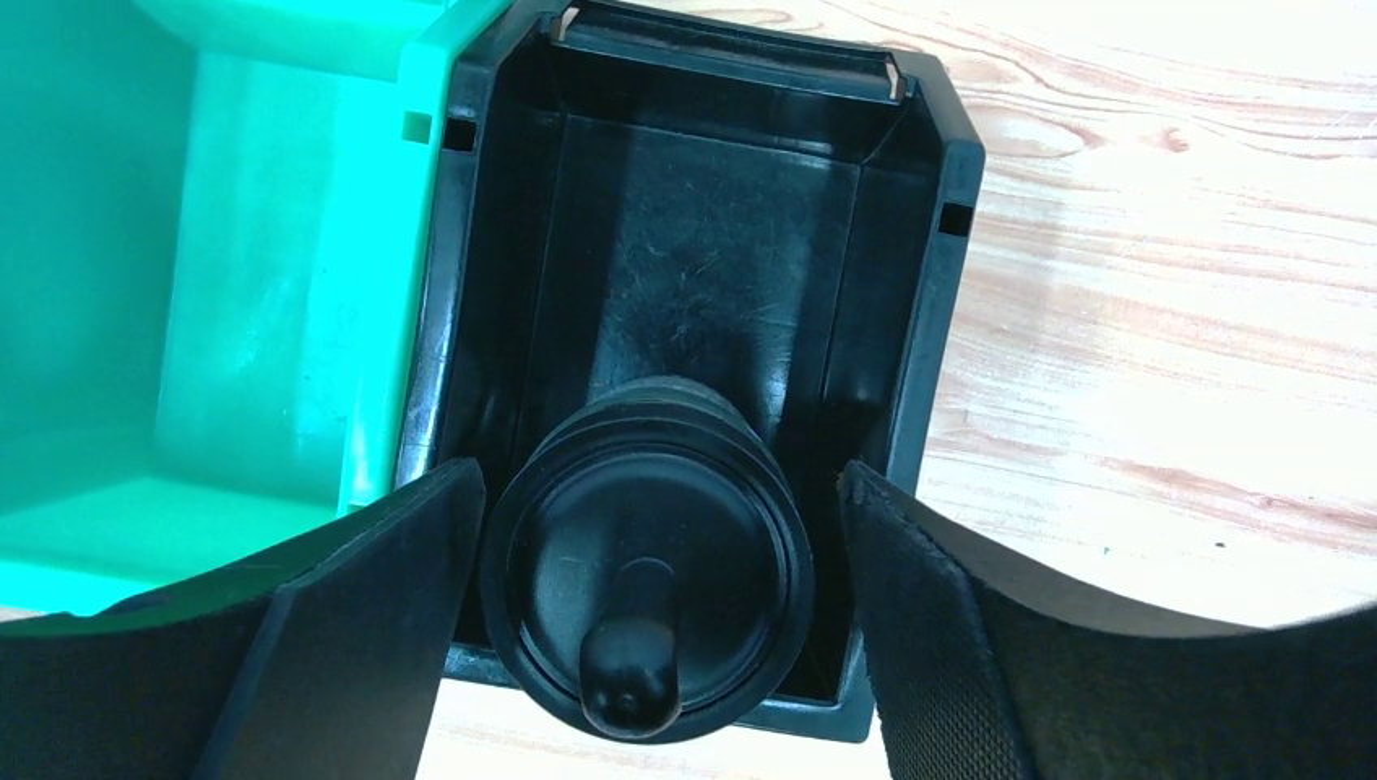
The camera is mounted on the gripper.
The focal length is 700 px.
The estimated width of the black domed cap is 2.4 inches.
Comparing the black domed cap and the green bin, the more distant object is the green bin.
